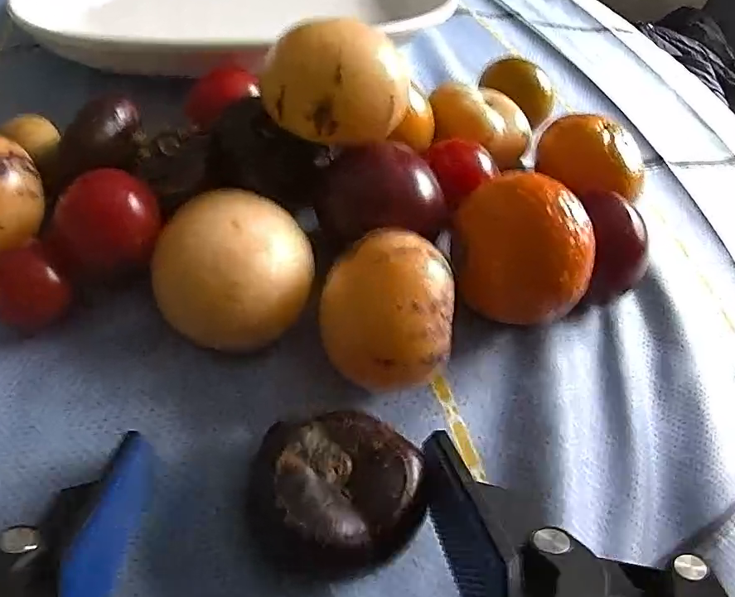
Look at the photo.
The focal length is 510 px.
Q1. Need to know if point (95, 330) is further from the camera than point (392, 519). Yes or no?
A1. yes

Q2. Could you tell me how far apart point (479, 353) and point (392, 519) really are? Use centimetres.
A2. 6.8

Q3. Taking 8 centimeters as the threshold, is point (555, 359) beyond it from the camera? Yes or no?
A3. yes

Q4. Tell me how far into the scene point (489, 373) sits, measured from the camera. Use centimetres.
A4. 15.2

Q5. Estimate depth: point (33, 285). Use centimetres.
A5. 11.7

